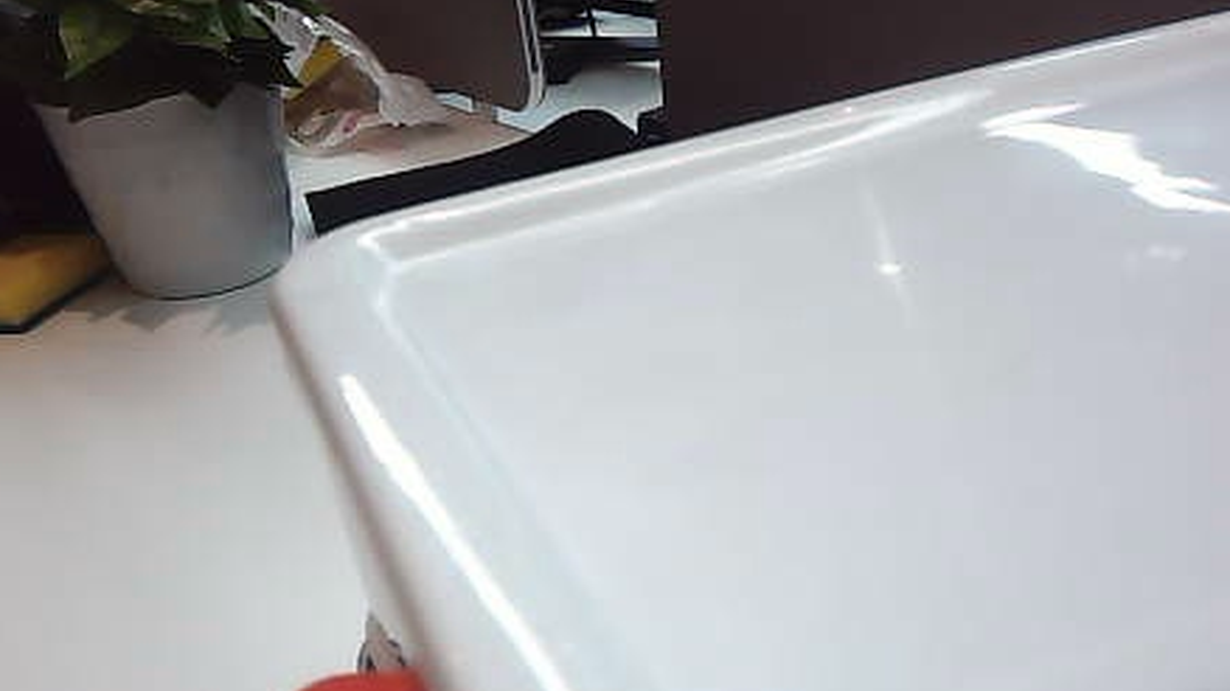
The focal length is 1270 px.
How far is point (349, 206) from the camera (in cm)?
92.1
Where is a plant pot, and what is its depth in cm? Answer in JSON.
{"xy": [178, 178], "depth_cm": 80.7}
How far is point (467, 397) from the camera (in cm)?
12.7
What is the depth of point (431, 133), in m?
1.131
